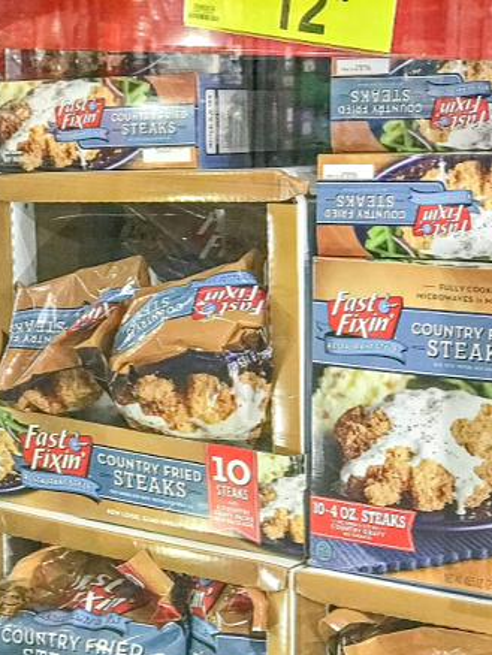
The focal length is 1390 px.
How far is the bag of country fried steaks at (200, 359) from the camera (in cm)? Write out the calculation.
Opposite edges: (250, 253), (248, 443)
Actual span ~ 18.1 cm
Apparent span = sqrt((250 - 248)**2 + (443 - 253)**2) = 190 px
Distance = focal length * actual span / apparent span = 1390 * 18.1 / 190 = 132.4 cm
